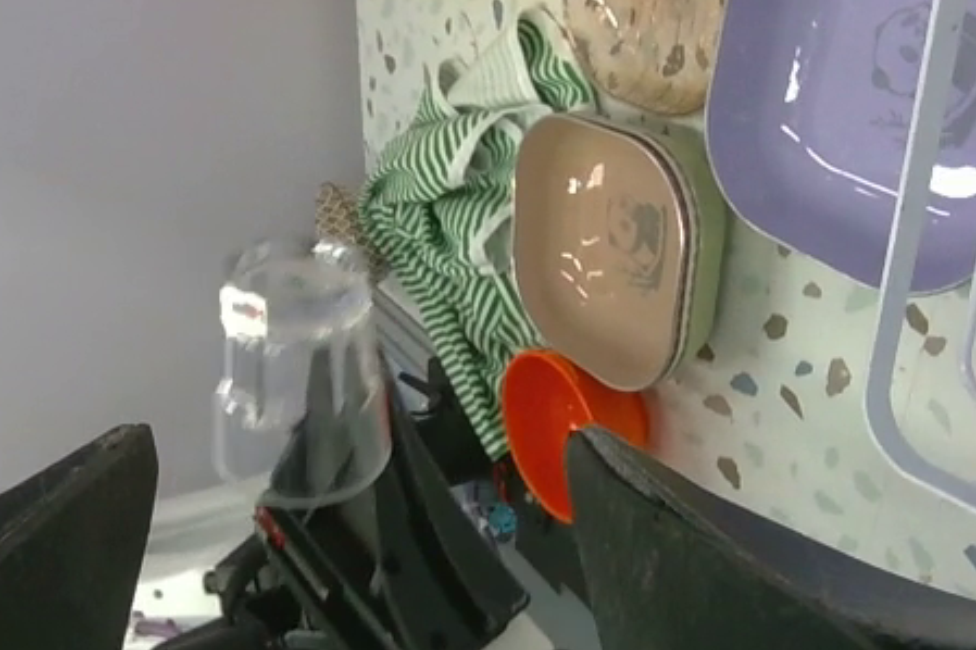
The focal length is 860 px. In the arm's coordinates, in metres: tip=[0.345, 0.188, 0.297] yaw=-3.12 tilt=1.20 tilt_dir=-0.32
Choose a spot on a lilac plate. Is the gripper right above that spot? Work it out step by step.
Lilac plate: pixel (820, 46)
Spot straight below the gripper: right of the picture
Error right in the picture ≈ -0.158 m
Error up in the picture ≈ 0.001 m
Picture right, in the arm's axes = (cos(yaw), sin(yaw)) = (cos(-3.12), sin(-3.12)) = (-1.000, -0.022)
Picture up, in the arm's axes = (-sin(yaw), cos(yaw)) = (0.022, -1.000)
Move = error right × picture right + error up × picture up = -0.158 × (-1.000, -0.022) + 0.001 × (0.022, -1.000) = (0.158, 0.002) m
New position = tip + move = (0.345, 0.188) + (0.158, 0.002) = (0.503, 0.190) m
Distance to move = √(0.158² + 0.002²) = 0.158 m
Lined up (within 0.02 m)? 0.158 ≥ 0.02, so no
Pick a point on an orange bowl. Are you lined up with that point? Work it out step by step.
Orange bowl: pixel (551, 398)
Spot straight below the gripper: right of the picture
Error right in the picture ≈ -0.263 m
Error up in the picture ≈ -0.250 m
Picture right, in the arm's axes = (cos(yaw), sin(yaw)) = (cos(-3.12), sin(-3.12)) = (-1.000, -0.022)
Picture up, in the arm's axes = (-sin(yaw), cos(yaw)) = (0.022, -1.000)
Move = error right × picture right + error up × picture up = -0.263 × (-1.000, -0.022) + (-0.250) × (0.022, -1.000) = (0.258, 0.256) m
New position = tip + move = (0.345, 0.188) + (0.258, 0.256) = (0.603, 0.444) m
Distance to move = √(0.258² + 0.256²) = 0.363 m
Lined up (within 0.02 m)? 0.363 ≥ 0.02, so no
